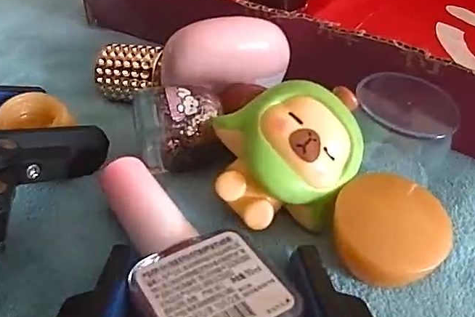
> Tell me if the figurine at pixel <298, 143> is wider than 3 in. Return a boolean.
False
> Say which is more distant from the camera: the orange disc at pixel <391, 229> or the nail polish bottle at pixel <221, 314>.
The orange disc is more distant.
